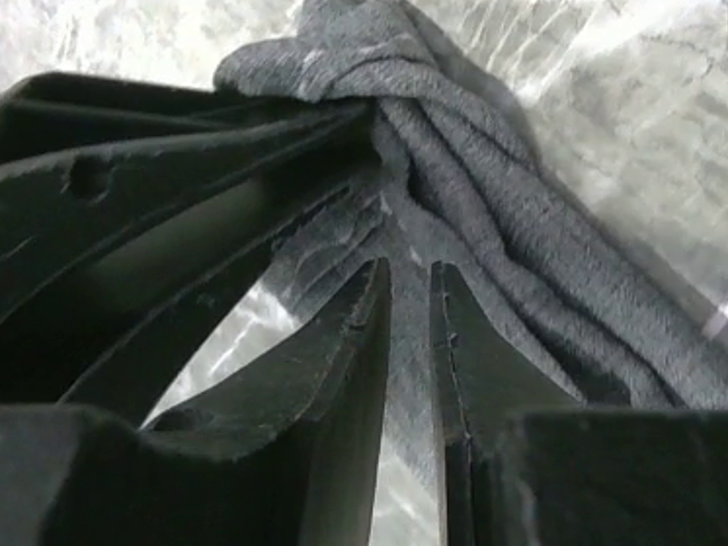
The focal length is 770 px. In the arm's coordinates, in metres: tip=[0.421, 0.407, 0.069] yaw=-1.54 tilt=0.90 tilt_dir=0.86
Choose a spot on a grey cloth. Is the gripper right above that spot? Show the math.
Grey cloth: at (461, 195)
Spot straight below the gripper: (526, 229)
Offset right in the picture ~ -0.015 m
Offset up in the picture ~ 0.005 m
Picture right, in the arm's axes = (cos(yaw), sin(yaw)) = (cos(-1.54), sin(-1.54)) = (0.031, -1.000)
Picture up, in the arm's axes = (-sin(yaw), cos(yaw)) = (1.000, 0.031)
Move = offset right * picture right + offset up * picture up = -0.015 * (0.031, -1.000) + 0.005 * (1.000, 0.031) = (0.005, 0.015) m
Target = tip + move = (0.421, 0.407) + (0.005, 0.015) = (0.426, 0.422) m
Length of the move = sqrt(0.005**2 + 0.015**2) = 0.016 m
Lined up (within 0.02 m)? 0.016 < 0.02, so yes
